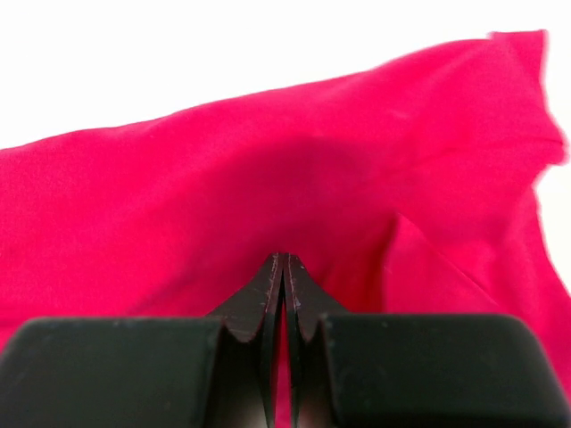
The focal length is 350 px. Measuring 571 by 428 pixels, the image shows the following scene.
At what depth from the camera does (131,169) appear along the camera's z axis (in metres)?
0.14

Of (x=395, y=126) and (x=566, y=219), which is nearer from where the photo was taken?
(x=395, y=126)

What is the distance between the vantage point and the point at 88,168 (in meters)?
0.14

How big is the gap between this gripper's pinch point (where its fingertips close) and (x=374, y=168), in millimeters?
56

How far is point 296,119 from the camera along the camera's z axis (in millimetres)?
142

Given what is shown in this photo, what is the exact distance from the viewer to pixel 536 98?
0.16m

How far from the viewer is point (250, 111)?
0.14 meters

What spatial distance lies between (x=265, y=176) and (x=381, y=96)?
0.196ft

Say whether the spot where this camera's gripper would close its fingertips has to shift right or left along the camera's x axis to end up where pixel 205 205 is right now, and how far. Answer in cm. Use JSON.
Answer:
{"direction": "left", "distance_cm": 3.1}

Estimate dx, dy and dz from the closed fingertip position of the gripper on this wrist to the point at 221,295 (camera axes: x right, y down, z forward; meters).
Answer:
(-0.027, 0.016, 0.005)

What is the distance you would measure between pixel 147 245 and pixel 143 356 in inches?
4.76

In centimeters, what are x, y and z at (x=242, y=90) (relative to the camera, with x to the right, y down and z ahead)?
(-1.9, -5.8, 16.7)

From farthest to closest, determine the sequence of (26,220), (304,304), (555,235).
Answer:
(555,235), (26,220), (304,304)

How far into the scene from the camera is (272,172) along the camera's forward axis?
143mm

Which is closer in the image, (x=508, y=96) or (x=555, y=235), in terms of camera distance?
(x=508, y=96)

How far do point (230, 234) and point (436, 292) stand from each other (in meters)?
0.10

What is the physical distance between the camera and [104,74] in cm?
15.5

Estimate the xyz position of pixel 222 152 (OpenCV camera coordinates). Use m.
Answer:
(-0.024, -0.024, 0.142)

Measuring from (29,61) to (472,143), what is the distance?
19.3 cm

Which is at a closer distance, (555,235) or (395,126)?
(395,126)

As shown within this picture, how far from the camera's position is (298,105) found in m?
0.15

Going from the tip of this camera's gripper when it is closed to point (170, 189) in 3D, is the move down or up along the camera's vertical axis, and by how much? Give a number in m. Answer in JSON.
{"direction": "up", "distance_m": 0.030}

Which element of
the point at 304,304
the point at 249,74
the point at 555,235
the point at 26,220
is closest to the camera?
the point at 304,304

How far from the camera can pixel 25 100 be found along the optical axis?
0.15 metres

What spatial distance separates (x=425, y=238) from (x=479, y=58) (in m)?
0.08

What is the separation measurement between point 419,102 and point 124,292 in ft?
0.48

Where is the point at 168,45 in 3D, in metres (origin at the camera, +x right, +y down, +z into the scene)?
(-0.052, -0.076, 0.159)
